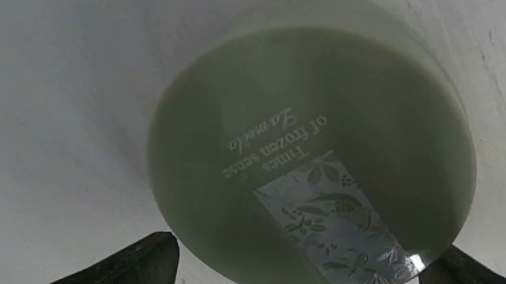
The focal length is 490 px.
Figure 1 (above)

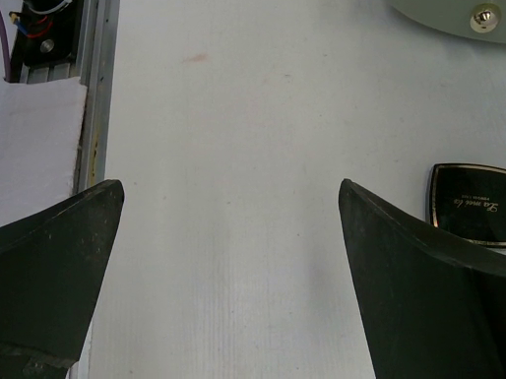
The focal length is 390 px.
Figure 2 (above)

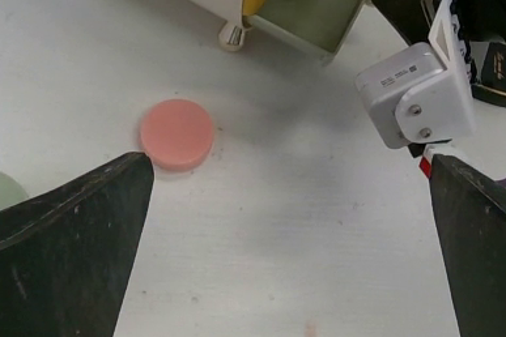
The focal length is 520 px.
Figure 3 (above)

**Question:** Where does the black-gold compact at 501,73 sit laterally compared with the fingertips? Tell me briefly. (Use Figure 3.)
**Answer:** Approximately 193 mm right.

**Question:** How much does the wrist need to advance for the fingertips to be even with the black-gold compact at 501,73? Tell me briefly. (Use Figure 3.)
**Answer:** The black-gold compact at 501,73: 260 mm.

